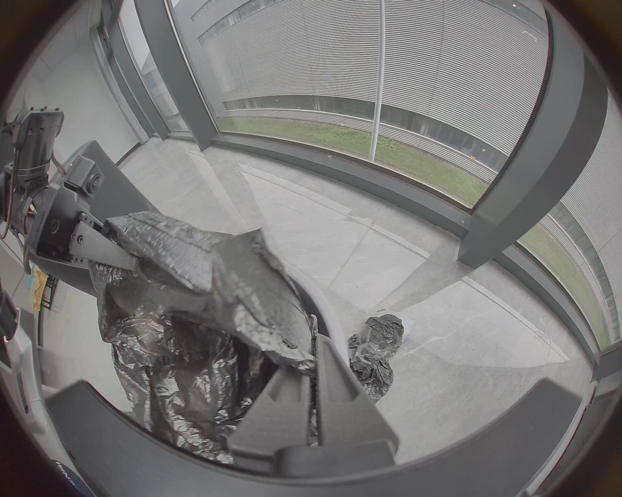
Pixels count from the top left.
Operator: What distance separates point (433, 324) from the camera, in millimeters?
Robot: Measured from the camera, point (433, 324) is 313 mm away.
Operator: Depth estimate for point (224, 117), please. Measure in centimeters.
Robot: From the viewpoint of this photo, point (224, 117) is 76.0 cm away.
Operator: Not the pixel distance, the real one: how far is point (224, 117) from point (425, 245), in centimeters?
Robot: From point (224, 117) to point (425, 245) it is 117.7 cm.
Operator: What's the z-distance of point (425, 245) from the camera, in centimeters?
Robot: Seen from the camera, point (425, 245) lies at a depth of 40.8 cm.
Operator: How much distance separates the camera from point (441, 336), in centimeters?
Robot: Point (441, 336) sits 29.7 cm from the camera.
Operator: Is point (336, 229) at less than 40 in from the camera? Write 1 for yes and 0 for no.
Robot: 1
